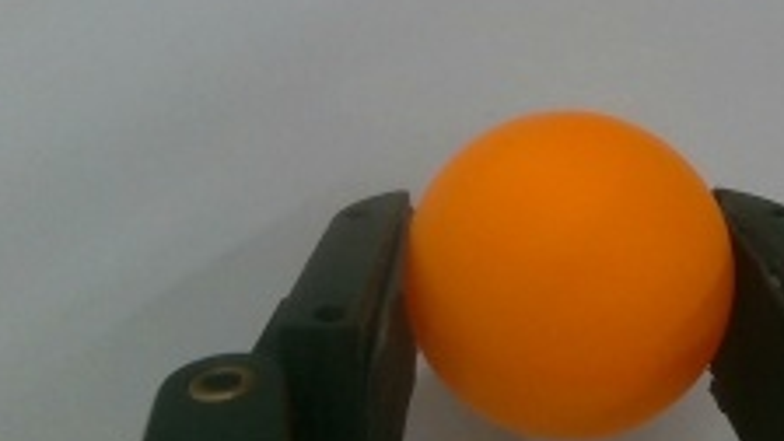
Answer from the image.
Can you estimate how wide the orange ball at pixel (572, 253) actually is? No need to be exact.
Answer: Around 4 cm.
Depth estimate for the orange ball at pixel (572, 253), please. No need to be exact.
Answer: Around 8 cm.
